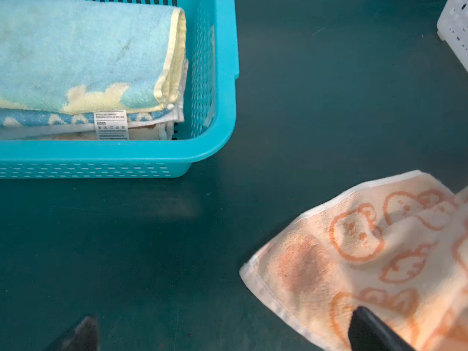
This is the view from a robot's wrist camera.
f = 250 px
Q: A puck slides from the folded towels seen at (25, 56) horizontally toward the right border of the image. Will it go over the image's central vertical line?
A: yes
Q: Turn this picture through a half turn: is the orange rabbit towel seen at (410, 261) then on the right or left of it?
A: left
